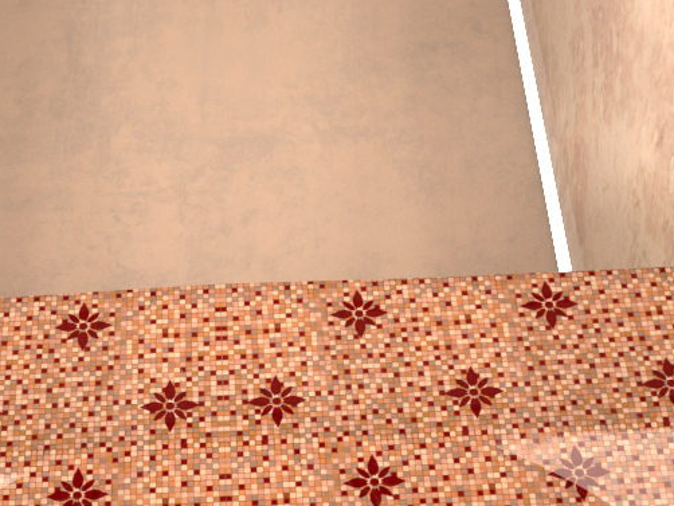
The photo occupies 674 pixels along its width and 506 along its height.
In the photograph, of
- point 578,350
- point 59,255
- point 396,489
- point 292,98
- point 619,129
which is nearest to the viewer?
point 396,489

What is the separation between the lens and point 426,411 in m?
3.38

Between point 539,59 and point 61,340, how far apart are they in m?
5.12

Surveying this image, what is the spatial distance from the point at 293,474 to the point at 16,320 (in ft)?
3.18

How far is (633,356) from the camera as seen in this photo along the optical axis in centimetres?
350

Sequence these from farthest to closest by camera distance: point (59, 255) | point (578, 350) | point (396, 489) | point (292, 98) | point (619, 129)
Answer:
point (292, 98) > point (59, 255) > point (619, 129) > point (578, 350) > point (396, 489)

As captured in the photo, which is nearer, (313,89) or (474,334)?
(474,334)

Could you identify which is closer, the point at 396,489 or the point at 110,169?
the point at 396,489

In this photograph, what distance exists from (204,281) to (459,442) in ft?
12.9

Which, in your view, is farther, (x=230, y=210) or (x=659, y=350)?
(x=230, y=210)

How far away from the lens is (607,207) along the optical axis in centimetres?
645

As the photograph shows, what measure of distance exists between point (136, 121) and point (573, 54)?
276cm

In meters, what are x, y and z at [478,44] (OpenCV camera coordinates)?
(0.94, -1.38, 8.15)

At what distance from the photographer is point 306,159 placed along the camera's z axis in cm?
760

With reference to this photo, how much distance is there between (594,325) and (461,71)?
4.68 meters

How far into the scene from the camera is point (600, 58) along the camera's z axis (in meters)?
6.52

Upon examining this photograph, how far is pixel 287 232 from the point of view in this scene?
7.29 meters

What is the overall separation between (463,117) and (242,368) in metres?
4.67

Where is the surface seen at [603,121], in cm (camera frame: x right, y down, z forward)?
(141, -69, 649)

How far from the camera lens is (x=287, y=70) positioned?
7989 millimetres

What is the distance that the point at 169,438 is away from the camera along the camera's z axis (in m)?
3.30

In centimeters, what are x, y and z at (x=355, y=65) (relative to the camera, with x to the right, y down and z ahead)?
(11, -124, 803)

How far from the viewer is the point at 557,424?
337 centimetres
